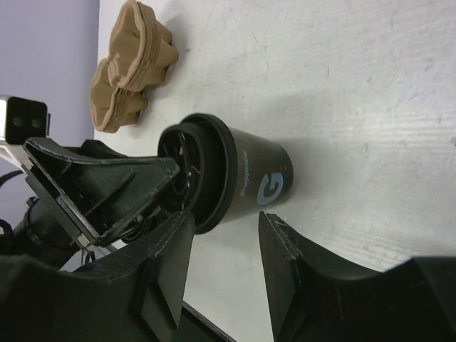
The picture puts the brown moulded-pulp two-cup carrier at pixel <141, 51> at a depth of 35.1 centimetres.
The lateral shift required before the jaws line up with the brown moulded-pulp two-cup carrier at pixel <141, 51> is 10.4 centimetres to the left.
